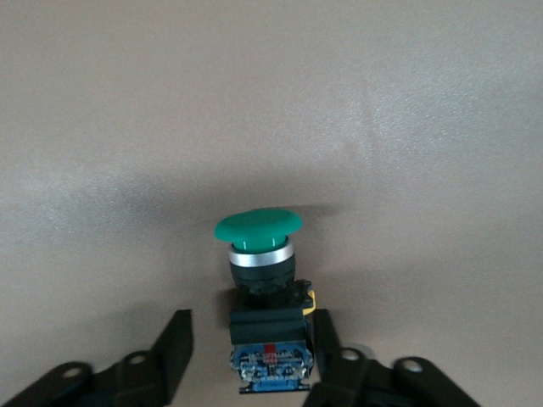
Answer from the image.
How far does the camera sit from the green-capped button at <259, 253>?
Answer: 13.3 cm
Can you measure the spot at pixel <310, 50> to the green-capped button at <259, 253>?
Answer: 9.5 cm
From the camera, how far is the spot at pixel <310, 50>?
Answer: 15.0 cm
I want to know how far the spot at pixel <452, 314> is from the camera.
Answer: 16.0 cm
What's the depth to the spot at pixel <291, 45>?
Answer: 15.0 cm
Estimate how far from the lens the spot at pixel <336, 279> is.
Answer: 16.3 cm
